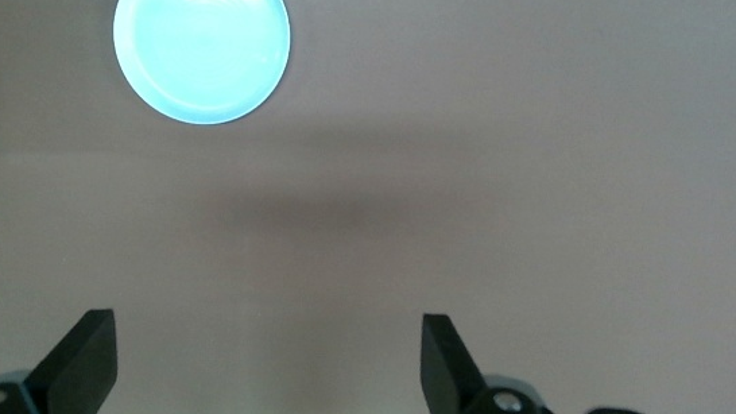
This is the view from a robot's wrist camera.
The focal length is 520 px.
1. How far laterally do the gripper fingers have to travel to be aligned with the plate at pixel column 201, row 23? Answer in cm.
left 9.9 centimeters
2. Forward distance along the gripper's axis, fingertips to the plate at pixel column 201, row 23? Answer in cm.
about 41.4 centimeters
